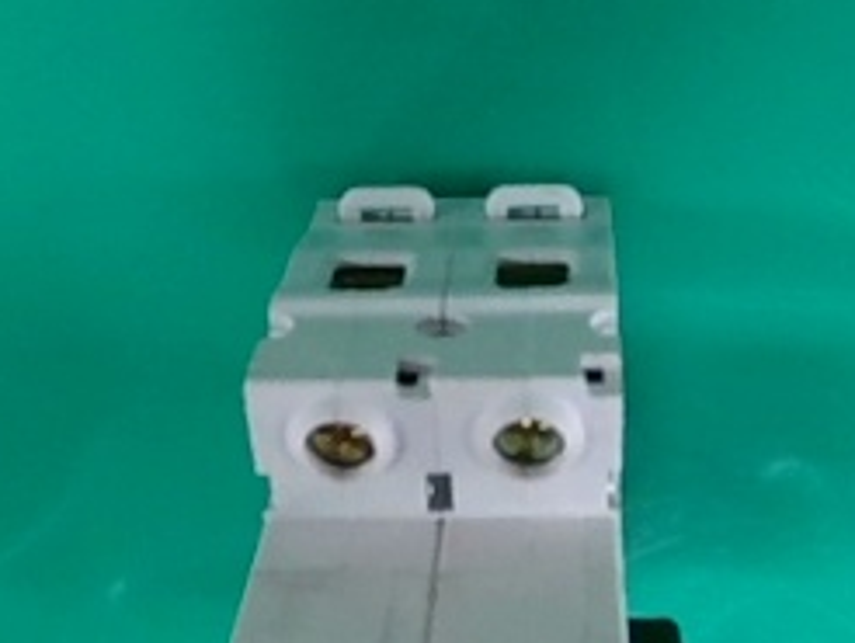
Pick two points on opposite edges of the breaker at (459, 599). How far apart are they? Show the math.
True span: about 3.5 cm
Opposite edges: (245, 599), (623, 599)
Span in the image = 623 - 245 = 378 px
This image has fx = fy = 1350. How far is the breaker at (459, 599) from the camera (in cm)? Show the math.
Depth = focal length * true span / span in the image = 1350 * 3.5 / 378 = 12.5 cm
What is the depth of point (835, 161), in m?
0.16
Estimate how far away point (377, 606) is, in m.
0.12
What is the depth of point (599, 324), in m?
0.14
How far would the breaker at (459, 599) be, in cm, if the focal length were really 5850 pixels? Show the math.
Depth = focal length * true span / span in the image = 5850 * 3.5 / 378 = 54.2 cm
